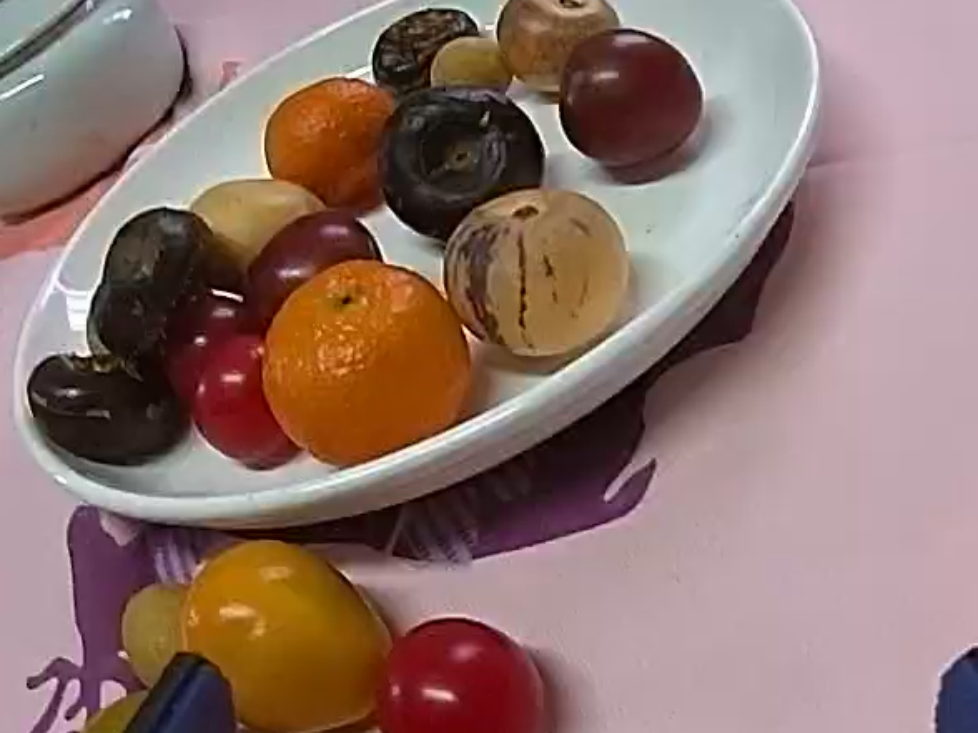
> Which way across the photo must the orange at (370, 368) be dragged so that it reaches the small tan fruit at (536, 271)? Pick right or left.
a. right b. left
a.
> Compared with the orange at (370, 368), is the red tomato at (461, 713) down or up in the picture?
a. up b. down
b.
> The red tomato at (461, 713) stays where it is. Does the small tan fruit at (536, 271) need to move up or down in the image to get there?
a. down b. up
a.
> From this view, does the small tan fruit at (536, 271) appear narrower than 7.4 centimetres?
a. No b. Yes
b.
